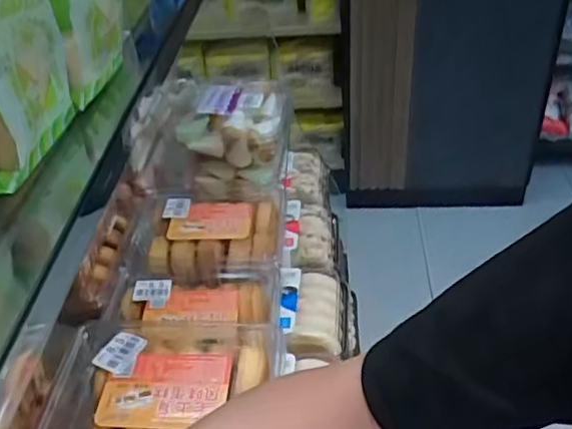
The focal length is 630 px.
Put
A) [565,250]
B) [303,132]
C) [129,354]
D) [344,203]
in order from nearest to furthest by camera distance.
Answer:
[565,250]
[129,354]
[303,132]
[344,203]

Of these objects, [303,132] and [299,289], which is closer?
[299,289]

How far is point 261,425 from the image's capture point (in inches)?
11.21

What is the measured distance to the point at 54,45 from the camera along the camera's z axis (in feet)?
1.501

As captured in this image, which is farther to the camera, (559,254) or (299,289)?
(299,289)

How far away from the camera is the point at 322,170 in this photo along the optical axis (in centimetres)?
117.2

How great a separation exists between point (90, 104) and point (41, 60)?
0.069 m

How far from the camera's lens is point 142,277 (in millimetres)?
678

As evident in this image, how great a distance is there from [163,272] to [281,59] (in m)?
1.321

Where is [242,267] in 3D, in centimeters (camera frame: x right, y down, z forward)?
(-4.8, 5.9, 70.6)

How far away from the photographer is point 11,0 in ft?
1.290

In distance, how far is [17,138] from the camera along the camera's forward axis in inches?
16.36

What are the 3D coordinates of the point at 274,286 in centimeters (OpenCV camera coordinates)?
(-1.4, 9.1, 79.9)

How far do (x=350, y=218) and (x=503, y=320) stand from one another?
185.6 centimetres

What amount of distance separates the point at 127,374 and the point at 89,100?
0.726ft

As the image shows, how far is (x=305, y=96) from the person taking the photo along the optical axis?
1.990m

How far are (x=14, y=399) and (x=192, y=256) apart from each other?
10.25 inches

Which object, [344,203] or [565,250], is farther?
[344,203]

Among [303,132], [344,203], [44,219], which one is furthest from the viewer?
[344,203]

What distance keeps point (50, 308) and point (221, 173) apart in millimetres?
310

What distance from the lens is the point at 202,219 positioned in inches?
29.07

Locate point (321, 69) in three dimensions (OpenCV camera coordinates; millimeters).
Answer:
(125, -515, 2225)

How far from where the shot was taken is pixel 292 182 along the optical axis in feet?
3.423
